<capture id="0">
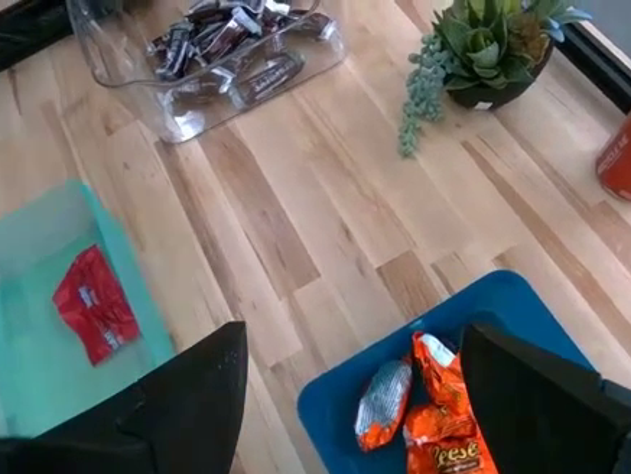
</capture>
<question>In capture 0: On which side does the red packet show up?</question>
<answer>left</answer>
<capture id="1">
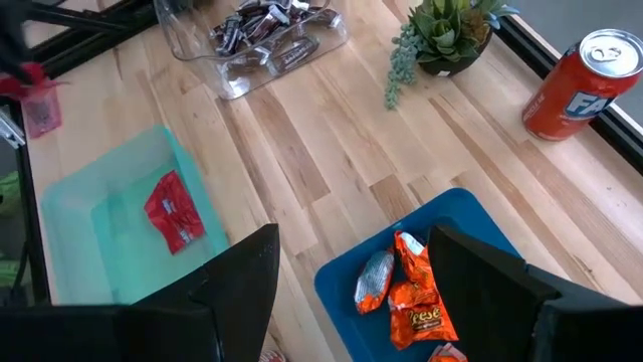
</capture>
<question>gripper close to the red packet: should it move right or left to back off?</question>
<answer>right</answer>
